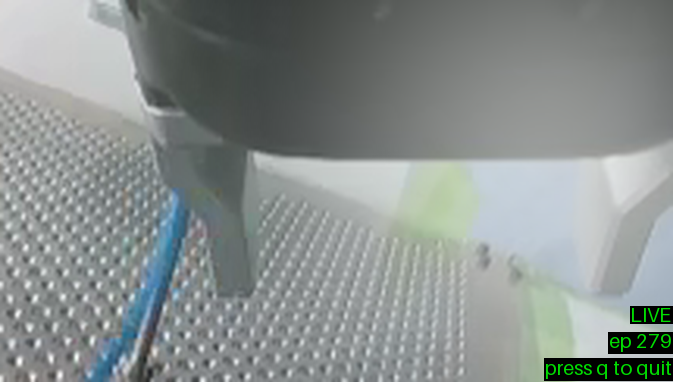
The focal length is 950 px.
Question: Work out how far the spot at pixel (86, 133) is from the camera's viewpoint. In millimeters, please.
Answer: Roughly 772 millimetres from the viewpoint.

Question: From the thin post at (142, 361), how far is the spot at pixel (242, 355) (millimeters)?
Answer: About 67 millimetres apart.

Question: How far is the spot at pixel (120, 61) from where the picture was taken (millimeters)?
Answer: About 1314 millimetres.

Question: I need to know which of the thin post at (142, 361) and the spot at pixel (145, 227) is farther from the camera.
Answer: I'd go with the spot at pixel (145, 227).

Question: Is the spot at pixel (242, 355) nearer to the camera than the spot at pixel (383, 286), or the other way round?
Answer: The spot at pixel (242, 355) is in front.

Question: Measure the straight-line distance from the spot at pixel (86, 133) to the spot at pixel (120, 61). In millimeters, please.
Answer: Somewhere around 565 millimetres.

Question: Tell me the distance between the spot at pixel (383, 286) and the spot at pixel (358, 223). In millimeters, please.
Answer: About 116 millimetres apart.

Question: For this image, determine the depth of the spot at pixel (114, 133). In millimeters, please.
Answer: I'd estimate 795 millimetres.

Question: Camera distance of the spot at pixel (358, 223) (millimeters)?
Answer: 786 millimetres or so.

